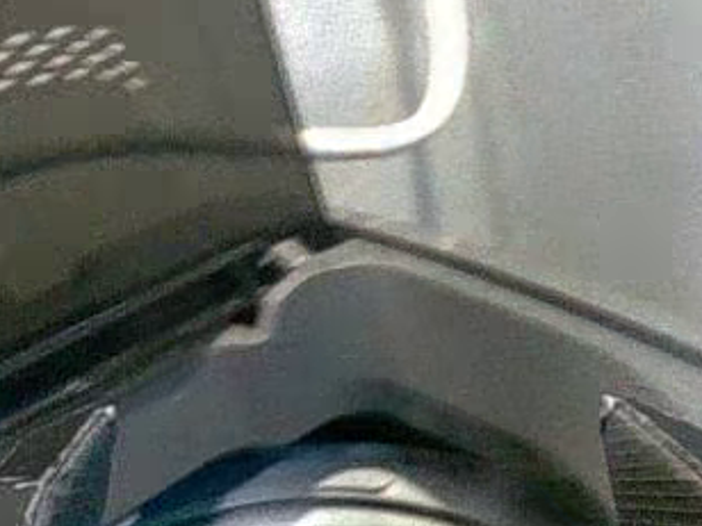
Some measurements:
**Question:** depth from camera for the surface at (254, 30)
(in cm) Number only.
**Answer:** 44.7

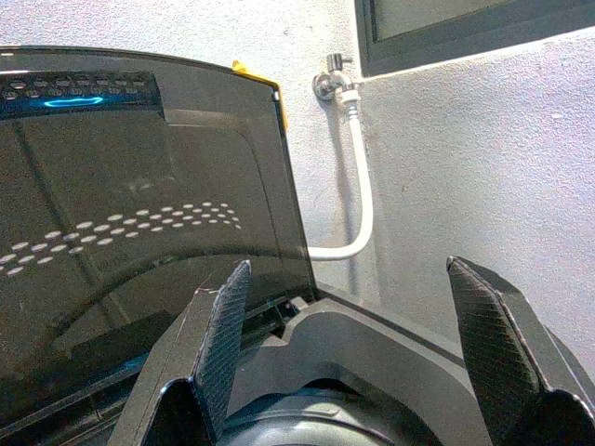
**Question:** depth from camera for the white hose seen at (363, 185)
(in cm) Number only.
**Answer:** 60.8

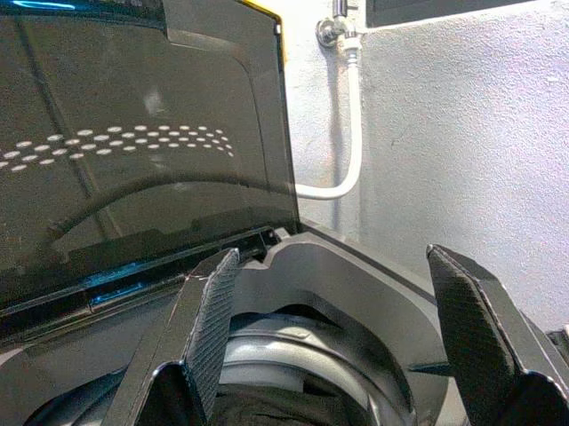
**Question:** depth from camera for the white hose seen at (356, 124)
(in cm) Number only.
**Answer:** 60.5

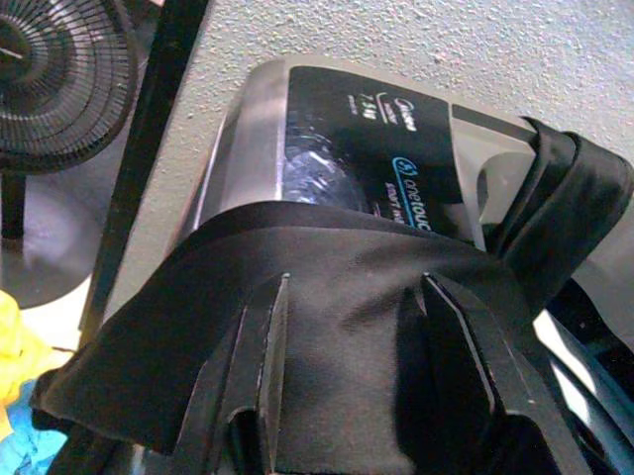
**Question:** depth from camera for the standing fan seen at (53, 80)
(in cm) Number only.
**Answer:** 53.0

